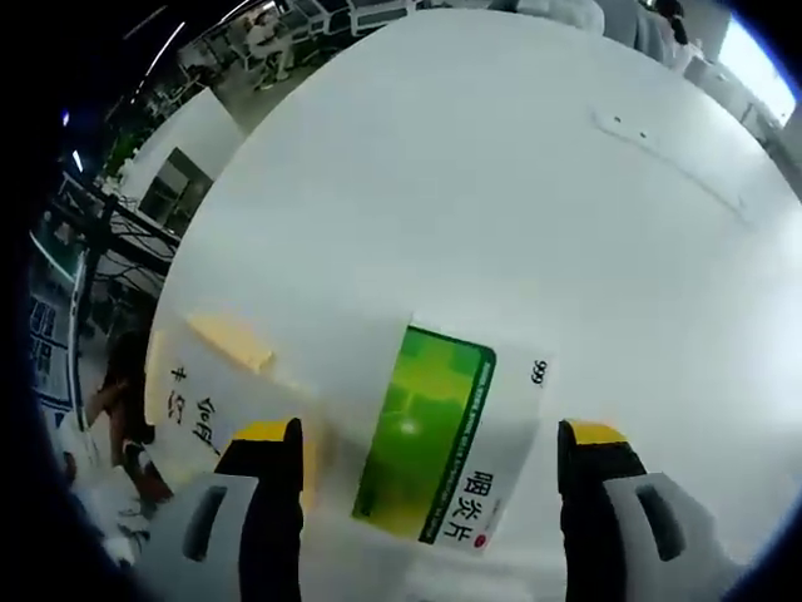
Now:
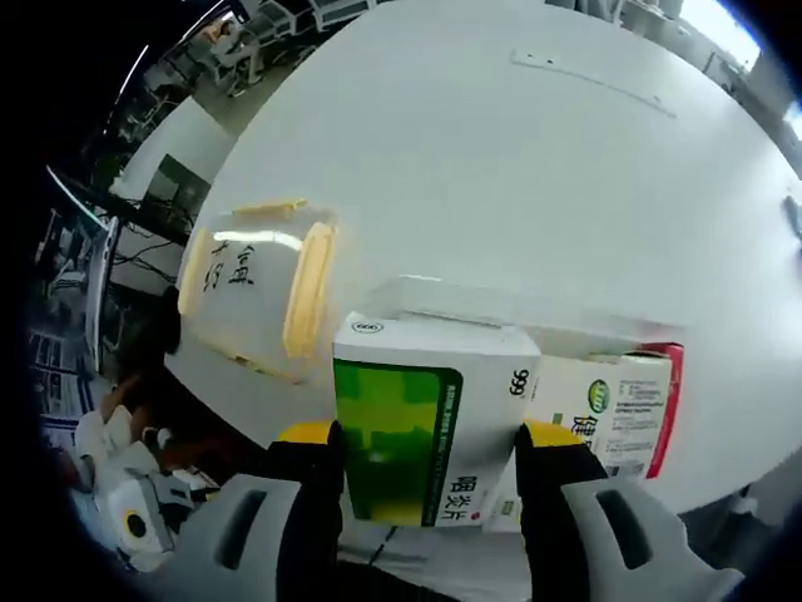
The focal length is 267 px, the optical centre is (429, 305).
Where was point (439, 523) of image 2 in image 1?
moved
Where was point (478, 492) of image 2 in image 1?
moved
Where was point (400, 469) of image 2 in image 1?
moved
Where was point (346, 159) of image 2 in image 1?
[341, 275]
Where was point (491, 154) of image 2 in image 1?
[573, 319]
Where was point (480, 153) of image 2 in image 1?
[557, 314]
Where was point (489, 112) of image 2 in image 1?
[574, 220]
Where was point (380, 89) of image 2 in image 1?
[406, 136]
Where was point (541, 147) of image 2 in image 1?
[638, 305]
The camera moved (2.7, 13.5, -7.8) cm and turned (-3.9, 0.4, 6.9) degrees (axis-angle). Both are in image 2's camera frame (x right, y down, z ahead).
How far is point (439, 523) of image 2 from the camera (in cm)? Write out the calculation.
Same point in image 1: it moved, so can't triangulate
Depth ≈ 10.9 cm
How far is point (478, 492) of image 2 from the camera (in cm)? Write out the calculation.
Same point in image 1: it moved, so can't triangulate
Depth ≈ 10.5 cm
